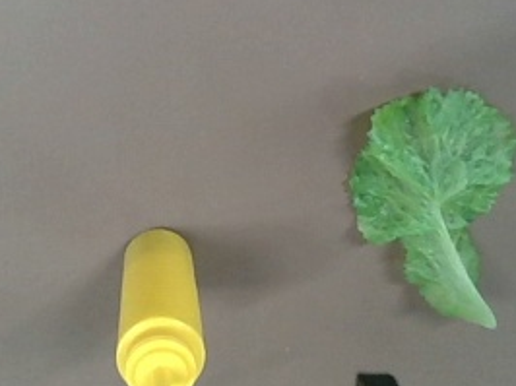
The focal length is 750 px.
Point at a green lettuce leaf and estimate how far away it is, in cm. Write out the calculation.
Location: (433, 163)
Edges: (418, 286), (443, 92)
Span in the image = √((443 − 418)² + (286 − 92)²) = 196 px
Physical span ≈ 13.7 cm
Distance = focal length × physical span / span in the image = 750 × 13.7 / 196 = 52.4 cm
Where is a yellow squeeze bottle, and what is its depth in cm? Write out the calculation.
Location: (161, 326)
Edges: (117, 358), (204, 358)
Span in the image = 204 − 117 = 87 px
Physical span ≈ 4.7 cm
Distance = focal length × physical span / span in the image = 750 × 4.7 / 87 = 40.5 cm
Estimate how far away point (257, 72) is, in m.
0.506
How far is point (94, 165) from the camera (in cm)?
51.7
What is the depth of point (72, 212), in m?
0.525
